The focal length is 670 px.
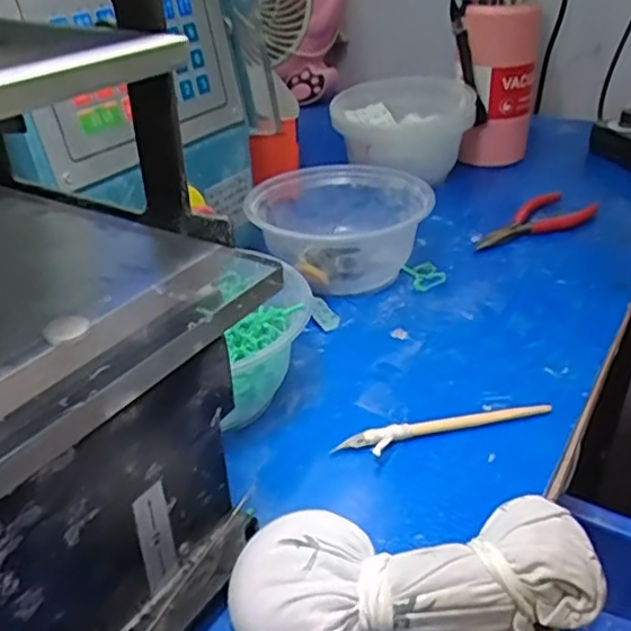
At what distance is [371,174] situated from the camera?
533 mm

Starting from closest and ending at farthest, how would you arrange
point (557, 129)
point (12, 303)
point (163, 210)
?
point (12, 303)
point (163, 210)
point (557, 129)

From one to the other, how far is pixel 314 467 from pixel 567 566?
0.134 meters

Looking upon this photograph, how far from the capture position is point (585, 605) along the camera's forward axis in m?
0.245

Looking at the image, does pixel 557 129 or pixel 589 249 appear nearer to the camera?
pixel 589 249

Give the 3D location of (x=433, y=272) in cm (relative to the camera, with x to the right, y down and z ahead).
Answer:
(8.8, -3.2, 50.3)

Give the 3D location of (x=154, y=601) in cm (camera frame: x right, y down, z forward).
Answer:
(-6.3, 11.2, 26.3)

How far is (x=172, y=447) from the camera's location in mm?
247

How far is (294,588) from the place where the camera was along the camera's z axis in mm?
241

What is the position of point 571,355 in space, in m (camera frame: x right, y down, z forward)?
(0.157, 0.025, 0.412)

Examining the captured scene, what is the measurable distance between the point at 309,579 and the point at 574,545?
100 millimetres

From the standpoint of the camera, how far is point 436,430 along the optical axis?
0.355 metres

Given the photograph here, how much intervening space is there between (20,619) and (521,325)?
338 millimetres

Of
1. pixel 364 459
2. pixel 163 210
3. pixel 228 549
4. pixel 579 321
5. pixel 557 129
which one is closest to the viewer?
pixel 163 210

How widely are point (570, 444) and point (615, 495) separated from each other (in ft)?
2.275

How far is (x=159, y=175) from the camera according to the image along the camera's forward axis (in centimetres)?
21.7

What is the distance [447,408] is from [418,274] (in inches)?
6.14

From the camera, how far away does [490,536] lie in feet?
0.830

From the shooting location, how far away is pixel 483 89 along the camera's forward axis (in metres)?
0.636

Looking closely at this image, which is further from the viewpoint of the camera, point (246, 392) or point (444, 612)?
point (246, 392)

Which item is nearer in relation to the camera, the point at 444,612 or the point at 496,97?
the point at 444,612

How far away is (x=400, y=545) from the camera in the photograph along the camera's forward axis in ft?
0.980
